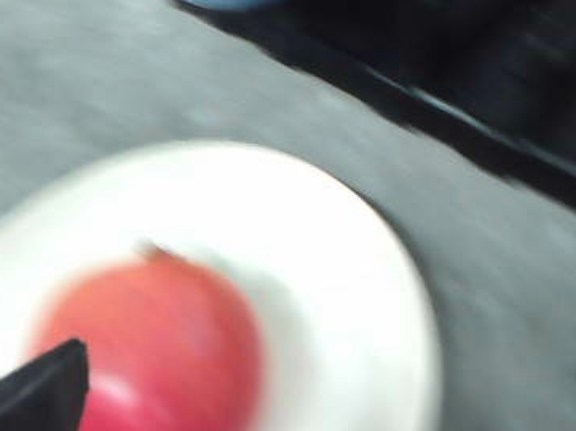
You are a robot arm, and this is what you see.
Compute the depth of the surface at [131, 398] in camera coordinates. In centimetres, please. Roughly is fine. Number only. 20
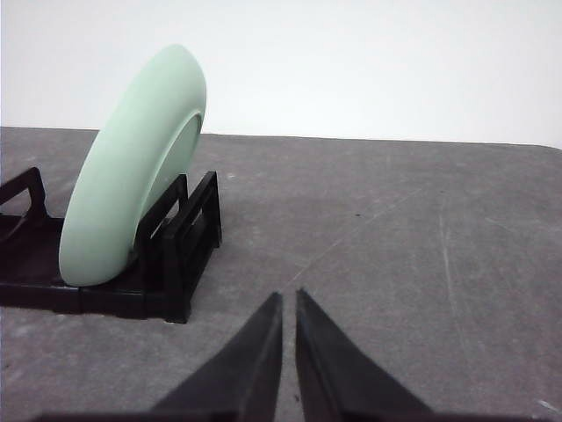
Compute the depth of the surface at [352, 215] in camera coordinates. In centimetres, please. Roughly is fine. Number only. 46
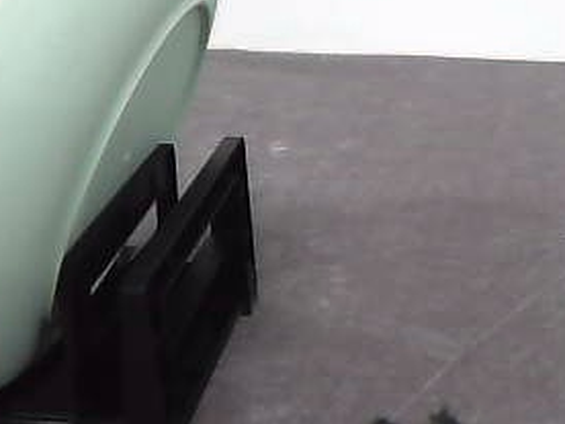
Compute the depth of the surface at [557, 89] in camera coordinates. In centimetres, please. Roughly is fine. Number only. 63
